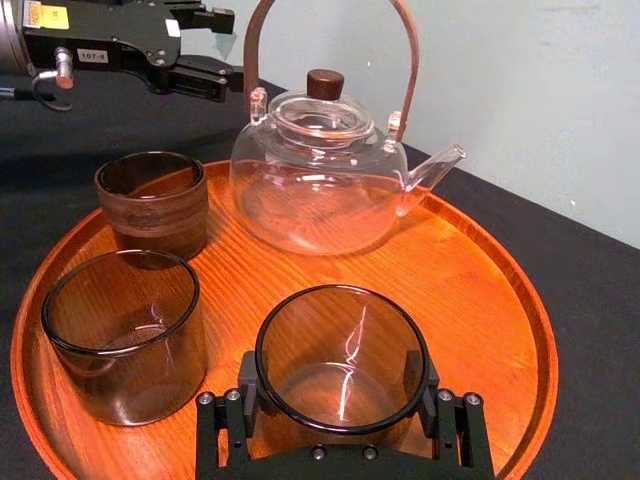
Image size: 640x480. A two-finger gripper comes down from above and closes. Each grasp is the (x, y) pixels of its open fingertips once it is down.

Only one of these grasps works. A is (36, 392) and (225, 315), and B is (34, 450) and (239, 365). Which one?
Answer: A

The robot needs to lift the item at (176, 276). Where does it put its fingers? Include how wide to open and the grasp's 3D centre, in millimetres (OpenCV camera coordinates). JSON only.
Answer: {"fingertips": [[33, 368], [221, 307]], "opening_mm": 88, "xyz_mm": [-93, 44, 196]}

